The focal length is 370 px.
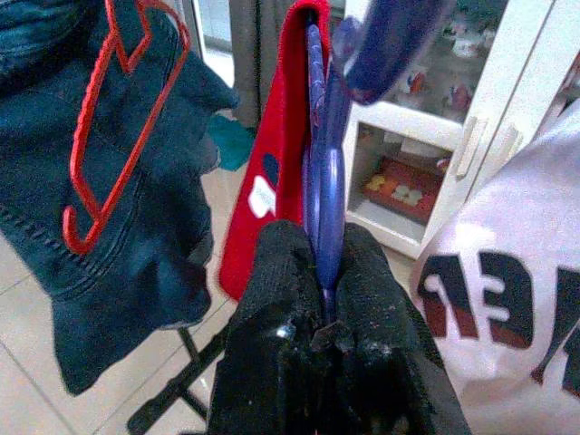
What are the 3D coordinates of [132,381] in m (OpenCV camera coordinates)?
(-0.360, 0.387, 0.828)

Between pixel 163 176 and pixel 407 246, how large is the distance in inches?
29.80

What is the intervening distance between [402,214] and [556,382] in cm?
83.2

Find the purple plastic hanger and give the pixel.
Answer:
[322, 194]

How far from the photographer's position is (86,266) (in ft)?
1.050

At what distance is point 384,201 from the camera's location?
1.069 meters

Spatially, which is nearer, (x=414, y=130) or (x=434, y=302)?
(x=434, y=302)

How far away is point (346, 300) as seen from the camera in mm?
66

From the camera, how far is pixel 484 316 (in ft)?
0.888

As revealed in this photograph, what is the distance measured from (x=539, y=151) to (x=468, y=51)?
0.575 m

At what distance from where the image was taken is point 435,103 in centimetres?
82.5

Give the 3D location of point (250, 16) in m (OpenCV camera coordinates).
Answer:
(-0.121, -0.592, 1.104)

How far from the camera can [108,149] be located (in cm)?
34.4

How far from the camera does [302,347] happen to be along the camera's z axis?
0.057 metres

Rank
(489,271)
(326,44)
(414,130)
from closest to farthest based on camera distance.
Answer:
1. (326,44)
2. (489,271)
3. (414,130)

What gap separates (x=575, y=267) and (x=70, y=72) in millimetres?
393

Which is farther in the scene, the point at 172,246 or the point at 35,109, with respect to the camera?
the point at 172,246

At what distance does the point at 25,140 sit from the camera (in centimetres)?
27.8
